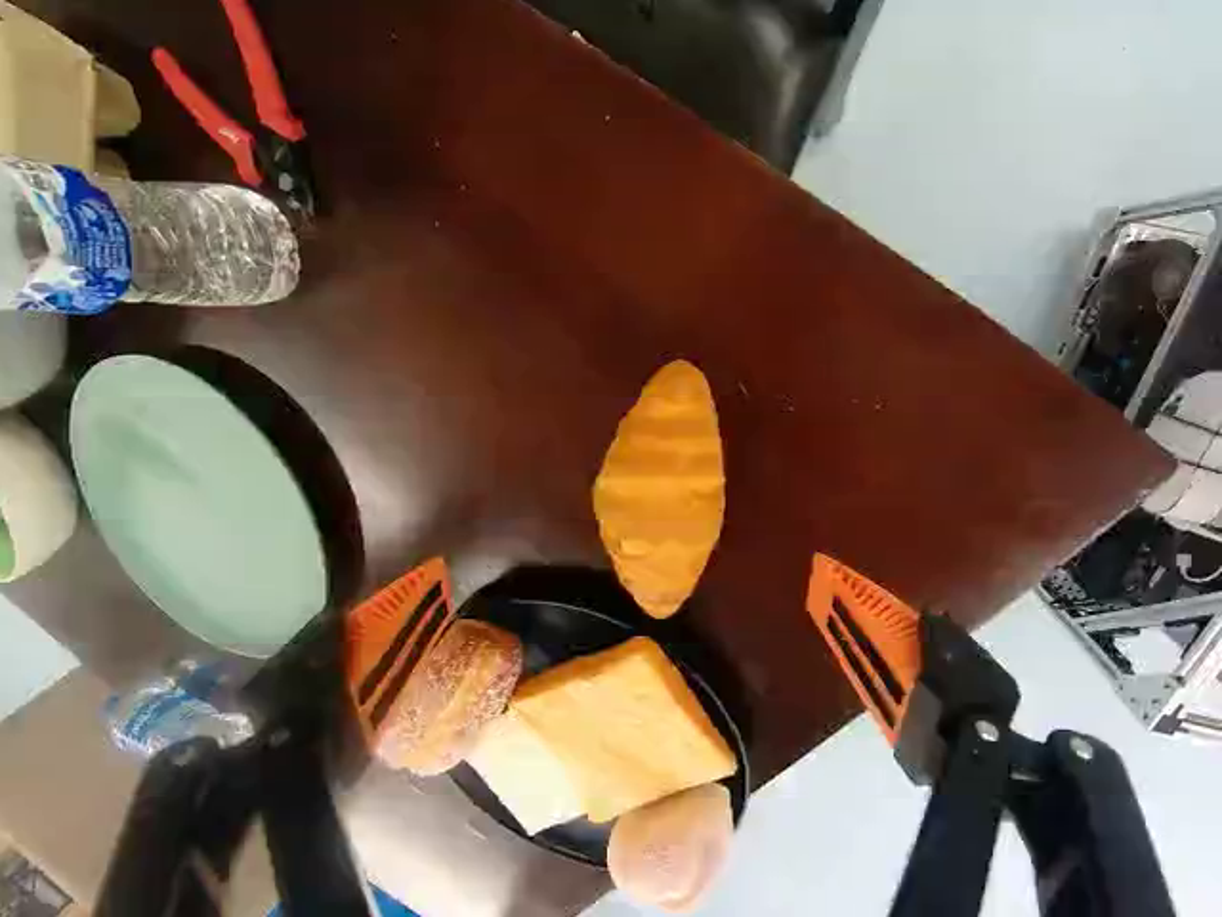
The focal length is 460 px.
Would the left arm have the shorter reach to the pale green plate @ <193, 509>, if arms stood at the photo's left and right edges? Yes.
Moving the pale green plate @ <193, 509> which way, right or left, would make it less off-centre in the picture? Right.
